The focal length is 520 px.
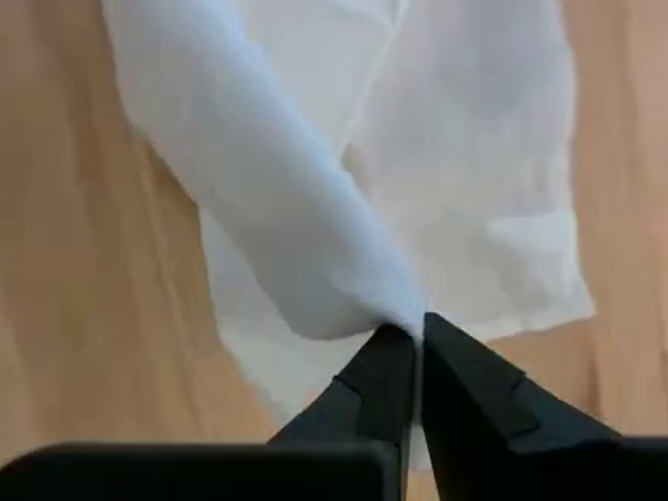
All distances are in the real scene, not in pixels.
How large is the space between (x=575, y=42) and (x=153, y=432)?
327 millimetres

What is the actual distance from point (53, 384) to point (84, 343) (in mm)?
29

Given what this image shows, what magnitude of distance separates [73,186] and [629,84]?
1.033ft

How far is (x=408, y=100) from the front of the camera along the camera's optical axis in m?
0.283

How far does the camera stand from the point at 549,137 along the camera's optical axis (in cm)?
28.6

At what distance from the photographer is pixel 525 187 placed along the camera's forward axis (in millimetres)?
289

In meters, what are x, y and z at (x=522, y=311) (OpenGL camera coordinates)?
(0.112, -0.036, -0.297)

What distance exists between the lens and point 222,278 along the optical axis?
0.959ft

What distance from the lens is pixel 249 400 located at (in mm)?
301

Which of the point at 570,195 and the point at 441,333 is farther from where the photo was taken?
the point at 570,195

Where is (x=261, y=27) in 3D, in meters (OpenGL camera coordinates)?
(-0.038, 0.119, -0.279)

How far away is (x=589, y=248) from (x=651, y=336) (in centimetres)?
7.0

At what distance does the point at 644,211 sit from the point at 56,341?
1.129ft

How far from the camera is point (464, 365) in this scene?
0.078m

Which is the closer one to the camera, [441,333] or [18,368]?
[441,333]

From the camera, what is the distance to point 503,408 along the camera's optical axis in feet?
0.210

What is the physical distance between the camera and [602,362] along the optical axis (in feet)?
0.985

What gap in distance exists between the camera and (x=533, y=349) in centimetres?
29.9

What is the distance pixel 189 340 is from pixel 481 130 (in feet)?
0.661

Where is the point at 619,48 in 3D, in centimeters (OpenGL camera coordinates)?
(16.4, 11.6, -28.1)

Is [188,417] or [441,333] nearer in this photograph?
[441,333]
